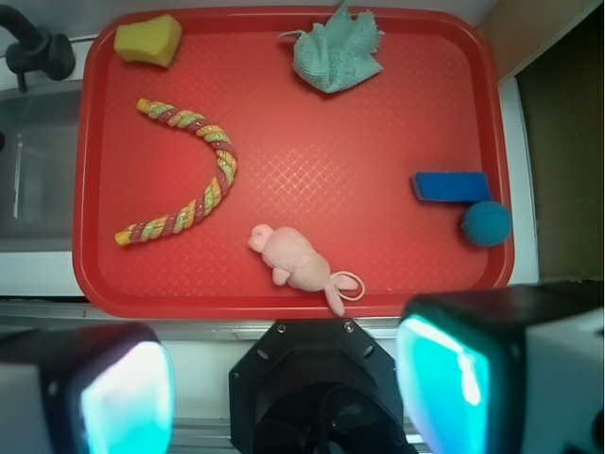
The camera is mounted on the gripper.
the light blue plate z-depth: not found
pixel of the red tray: (285,113)
blue ball pixel: (487,224)
distance from camera to the pink plush mouse: 0.267 meters
depth reading for the spot at (323,308): 0.277 meters
camera-to-spot at (413,192) distance: 0.300 meters
straight-line distance the spot at (229,198) to the flat blue sponge near (451,187): 0.210 meters
